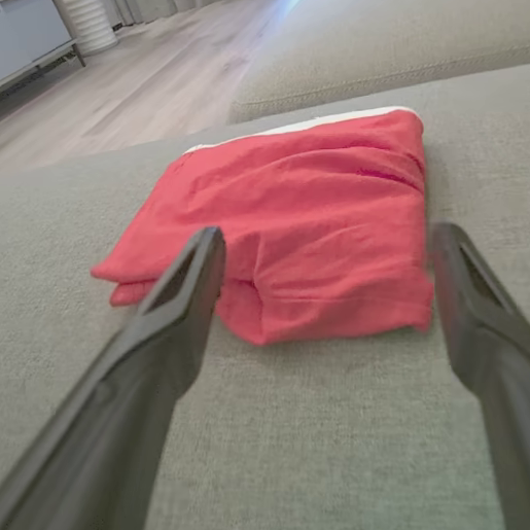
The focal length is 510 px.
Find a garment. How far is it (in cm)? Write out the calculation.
Location: (307, 188)
Endpoints: (116, 244), (424, 217)
Size in the image = √((424 - 116)² + (244 - 217)²) = 309 px
True size ≈ 15.5 cm
Distance = focal length · true size / size in the image = 510 · 15.5 / 309 = 25.6 cm
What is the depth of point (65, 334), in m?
0.26
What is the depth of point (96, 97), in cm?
231.0
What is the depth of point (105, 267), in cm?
24.8
